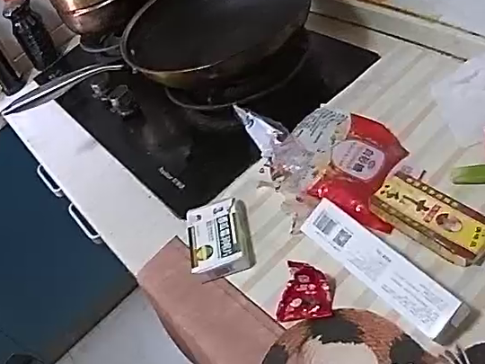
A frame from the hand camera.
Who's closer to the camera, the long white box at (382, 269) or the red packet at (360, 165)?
the long white box
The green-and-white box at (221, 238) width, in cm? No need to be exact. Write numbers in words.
eight centimetres
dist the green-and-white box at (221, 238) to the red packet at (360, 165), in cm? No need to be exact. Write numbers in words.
nineteen centimetres
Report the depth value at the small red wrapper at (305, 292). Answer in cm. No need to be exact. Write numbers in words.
fifty-nine centimetres
